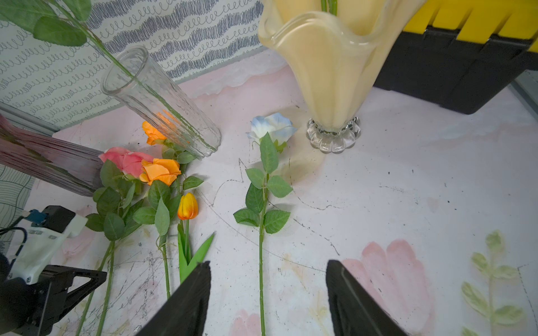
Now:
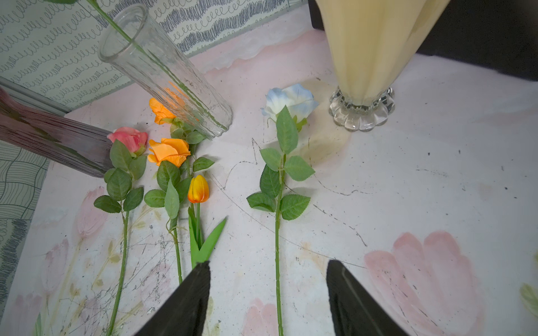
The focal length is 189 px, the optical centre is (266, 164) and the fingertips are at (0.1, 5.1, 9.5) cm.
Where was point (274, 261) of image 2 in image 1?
[258, 273]
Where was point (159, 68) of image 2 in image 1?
[155, 99]
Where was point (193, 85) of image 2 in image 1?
[185, 111]
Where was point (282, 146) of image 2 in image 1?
[265, 166]
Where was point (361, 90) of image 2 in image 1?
[329, 120]
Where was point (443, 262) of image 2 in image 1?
[402, 267]
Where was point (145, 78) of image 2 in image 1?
[141, 107]
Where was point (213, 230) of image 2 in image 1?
[201, 246]
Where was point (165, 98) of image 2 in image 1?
[159, 124]
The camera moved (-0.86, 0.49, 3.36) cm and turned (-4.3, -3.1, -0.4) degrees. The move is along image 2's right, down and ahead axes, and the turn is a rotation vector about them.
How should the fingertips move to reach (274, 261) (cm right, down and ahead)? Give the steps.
In image 1: (258, 273)
Lens distortion: small
Without the rotation = (258, 273) rotated by (4.3, 3.1, 0.4) degrees = (268, 255)
Shift in x = 268 - 274 = -6 px, too small to triangulate
Depth: about 27.4 cm
Right of the camera: about 1.1 cm
Down from the camera: about 13.2 cm
From the fingertips = (right, down, depth) - fingertips = (1.1, 13.2, 27.4) - (0.1, 5.1, 9.5) = (1.0, 8.1, 17.9) cm
Between the fingers? no
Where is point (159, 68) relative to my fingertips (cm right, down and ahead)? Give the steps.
In image 1: (155, 99)
Lens distortion: small
Without the rotation = (155, 99) rotated by (4.3, 3.1, 0.4) degrees = (166, 84)
Shift in y = 84 - 68 = 16 px
Pixels from centre = 84 - 164 = -80 px
Depth = (focal length * move down - pixels from centre * move ahead) / shift = (189 * 0.49 - (-80) * 3.36) / 16 = (92.61 - (-268.8)) / 16 = 361.41 / 16 = 22.6 cm
Right of the camera: about -12.9 cm
Down from the camera: about -10.7 cm
From the fingertips = (right, down, depth) - fingertips = (-12.9, -10.7, 22.6) - (0.1, 5.1, 9.5) = (-13.0, -15.8, 13.1) cm
Between the fingers? no
